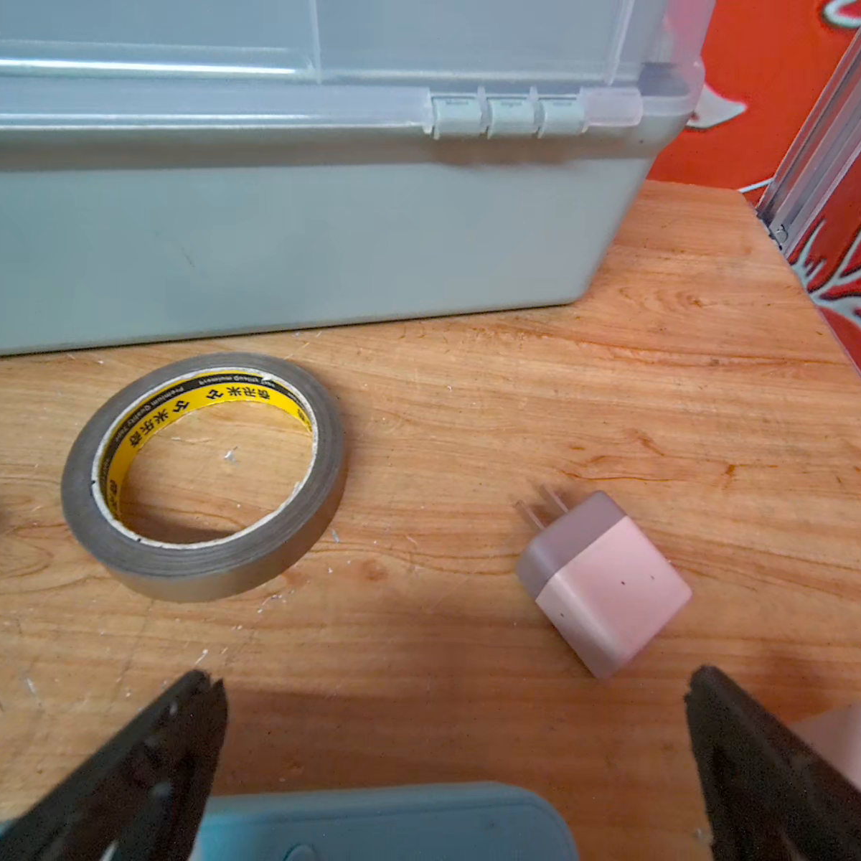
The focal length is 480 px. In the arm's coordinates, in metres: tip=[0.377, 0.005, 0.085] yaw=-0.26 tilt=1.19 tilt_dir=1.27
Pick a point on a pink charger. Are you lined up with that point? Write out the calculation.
Pink charger: pixel (602, 581)
Going straight down, the gripper lands at: (432, 760)
Gap right in the image ~ 0.053 m
Gap up in the image ~ 0.045 m
Image right, in the arm's axes = (cos(yaw), sin(yaw)) = (cos(-0.26), sin(-0.26)) = (0.966, -0.257)
Image up, in the arm's axes = (-sin(yaw), cos(yaw)) = (0.257, 0.966)
Move = gap right * image right + gap up * image up = 0.053 * (0.966, -0.257) + 0.045 * (0.257, 0.966) = (0.063, 0.030) m
Target = tip + move = (0.377, 0.005) + (0.063, 0.030) = (0.440, 0.035) m
Distance to move = sqrt(0.063**2 + 0.030**2) = 0.070 m
Lined up (within 0.02 m)? 0.070 >= 0.02, so no
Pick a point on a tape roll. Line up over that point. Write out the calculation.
Tape roll: pixel (224, 566)
Going straight down, the gripper lands at: (432, 760)
Gap right in the image ~ -0.071 m
Gap up in the image ~ 0.046 m
Image right, in the arm's axes = (cos(yaw), sin(yaw)) = (cos(-0.26), sin(-0.26)) = (0.966, -0.257)
Image up, in the arm's axes = (-sin(yaw), cos(yaw)) = (0.257, 0.966)
Move = gap right * image right + gap up * image up = -0.071 * (0.966, -0.257) + 0.046 * (0.257, 0.966) = (-0.057, 0.063) m
Target = tip + move = (0.377, 0.005) + (-0.057, 0.063) = (0.320, 0.068) m
Distance to move = sqrt((-0.057)**2 + 0.063**2) = 0.085 m
Lined up to begin with (within 0.02 m)? 0.085 >= 0.02, so no
